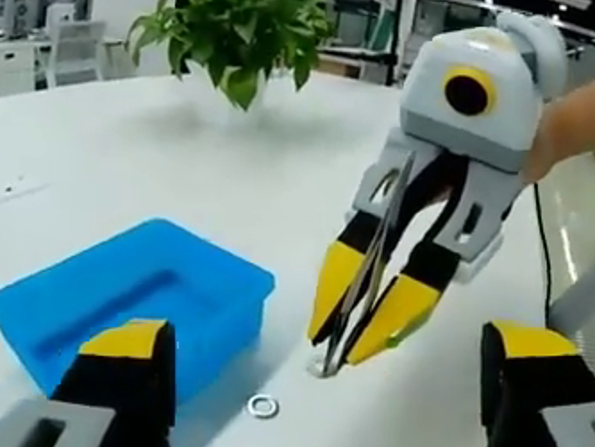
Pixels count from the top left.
Input: Are the camera and the potted plant near [240, 34] more than 1.1 metres apart?
Output: no
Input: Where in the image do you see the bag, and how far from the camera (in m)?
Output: This photo doesn't show any bag.
Input: How far off is point [74, 301] from whoever took this picture? [m]
Output: 0.239 metres
Input: Order point [474, 385] and point [281, 183] by distance to the camera: which is closest?
Output: point [474, 385]
